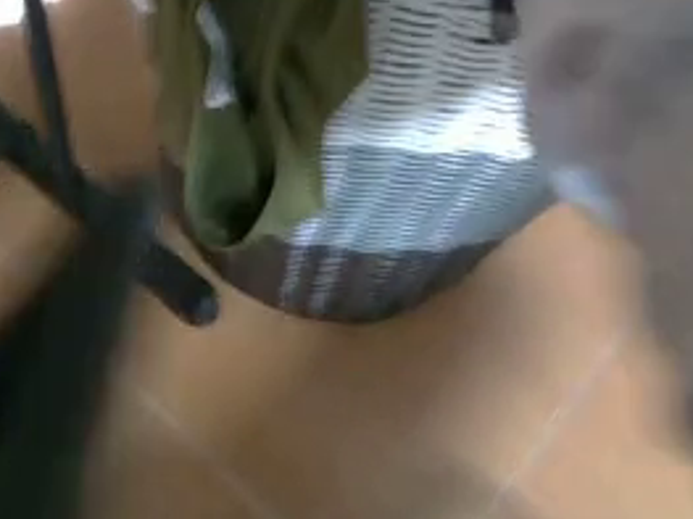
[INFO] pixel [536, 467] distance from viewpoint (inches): 31.6
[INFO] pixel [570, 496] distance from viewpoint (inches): 31.5
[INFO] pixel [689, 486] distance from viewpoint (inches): 32.6
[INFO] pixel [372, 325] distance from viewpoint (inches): 32.8
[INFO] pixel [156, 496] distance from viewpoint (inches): 28.4
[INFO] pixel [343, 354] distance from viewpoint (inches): 32.0
